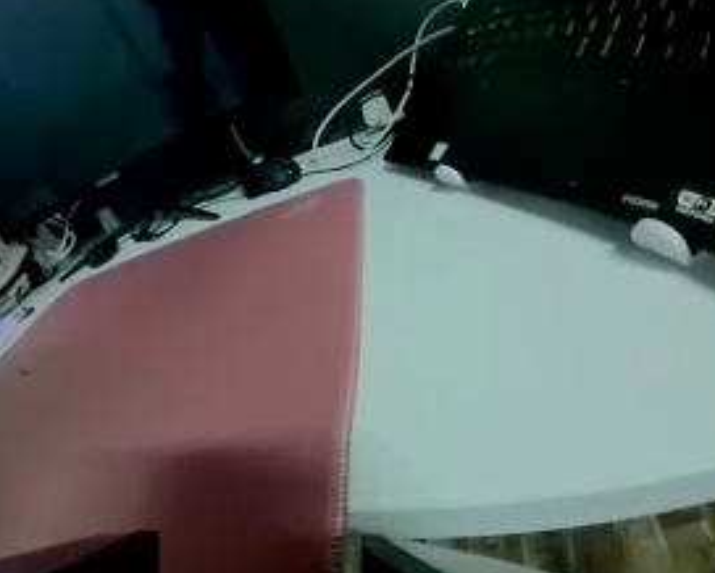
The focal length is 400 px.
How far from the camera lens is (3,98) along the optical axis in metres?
0.419

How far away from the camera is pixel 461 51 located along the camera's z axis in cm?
36.1

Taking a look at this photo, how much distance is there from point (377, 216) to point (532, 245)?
0.430ft

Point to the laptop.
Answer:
[668, 17]

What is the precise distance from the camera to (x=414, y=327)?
0.198 meters

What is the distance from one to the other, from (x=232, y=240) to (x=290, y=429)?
0.875ft

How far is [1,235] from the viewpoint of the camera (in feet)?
1.822

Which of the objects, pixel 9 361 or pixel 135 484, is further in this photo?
pixel 9 361

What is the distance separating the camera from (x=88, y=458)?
169 mm

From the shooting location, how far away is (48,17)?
369mm

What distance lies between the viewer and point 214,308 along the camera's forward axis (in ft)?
0.888

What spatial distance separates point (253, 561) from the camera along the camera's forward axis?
110mm

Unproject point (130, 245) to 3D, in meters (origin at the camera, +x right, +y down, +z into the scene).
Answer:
(-0.347, -0.073, 0.550)

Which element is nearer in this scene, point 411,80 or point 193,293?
point 193,293

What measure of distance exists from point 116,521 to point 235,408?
0.077 meters

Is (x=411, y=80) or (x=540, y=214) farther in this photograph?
(x=411, y=80)

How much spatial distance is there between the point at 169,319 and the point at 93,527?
0.622 feet

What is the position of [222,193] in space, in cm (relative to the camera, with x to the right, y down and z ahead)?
(-20.8, -15.3, 60.1)
